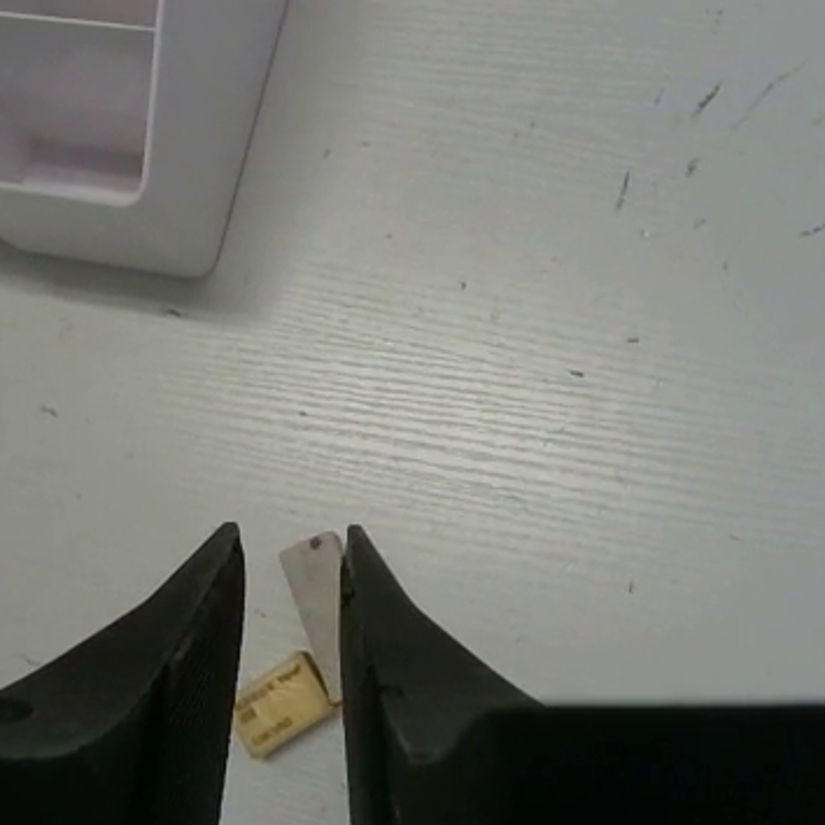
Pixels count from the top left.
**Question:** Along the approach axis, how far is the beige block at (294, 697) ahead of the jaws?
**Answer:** Approx. 4.4 centimetres.

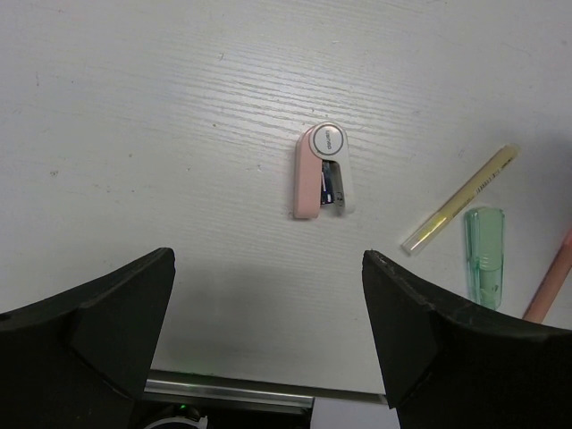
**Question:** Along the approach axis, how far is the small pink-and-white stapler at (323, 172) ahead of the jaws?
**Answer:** Approx. 9.7 centimetres.

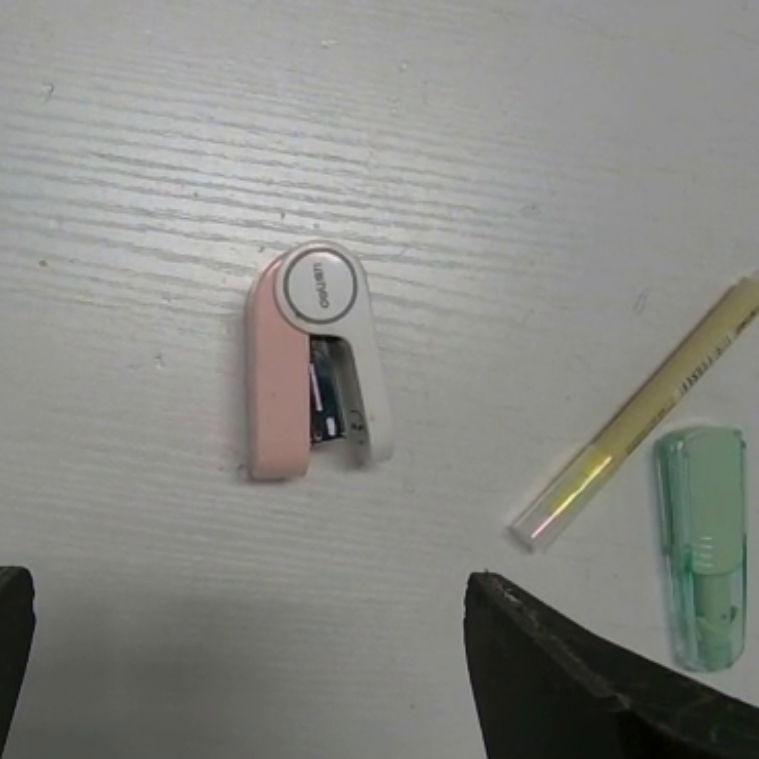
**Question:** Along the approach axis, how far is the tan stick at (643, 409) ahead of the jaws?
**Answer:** Approx. 10.7 centimetres.

